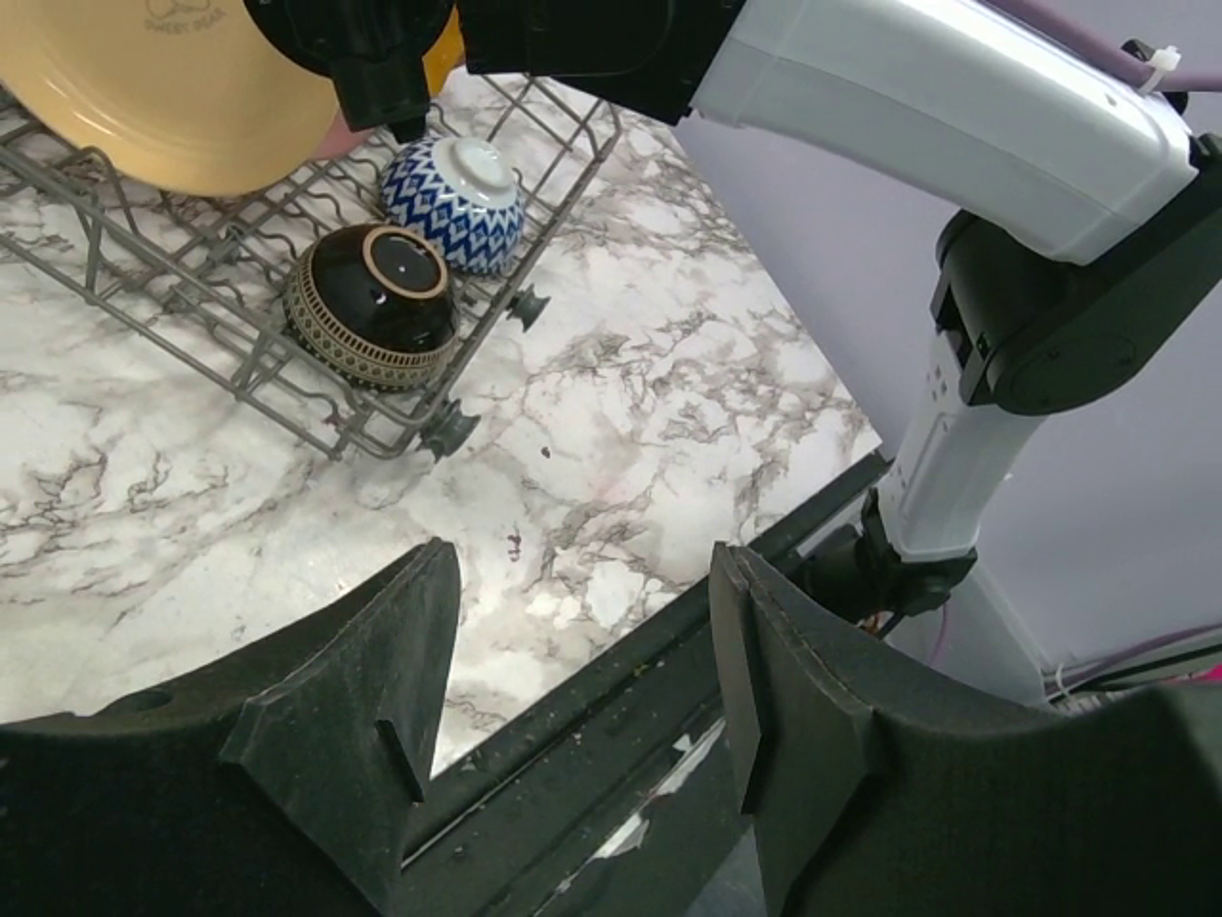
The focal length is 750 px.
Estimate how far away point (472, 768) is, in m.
0.410
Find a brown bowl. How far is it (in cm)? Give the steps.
Pixel: (371, 310)
Endpoints: (332, 366), (425, 242)
Span in pixels = √((425 − 332)² + (366 − 242)²) = 155 px
True span ≈ 9.6 cm
Distance from the camera = focal length × true span ÷ span in pixels = 750 × 9.6 ÷ 155 = 46.5 cm
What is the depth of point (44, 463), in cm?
35.4
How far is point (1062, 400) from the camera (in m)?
0.346
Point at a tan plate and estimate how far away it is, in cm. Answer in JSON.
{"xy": [176, 86], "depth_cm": 38.1}
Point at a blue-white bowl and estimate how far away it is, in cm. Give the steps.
Pixel: (451, 190)
Endpoints: (399, 151), (520, 241)
Span in pixels = √((520 − 399)² + (241 − 151)²) = 151 px
True span ≈ 10.7 cm
Distance from the camera = focal length × true span ÷ span in pixels = 750 × 10.7 ÷ 151 = 53.1 cm
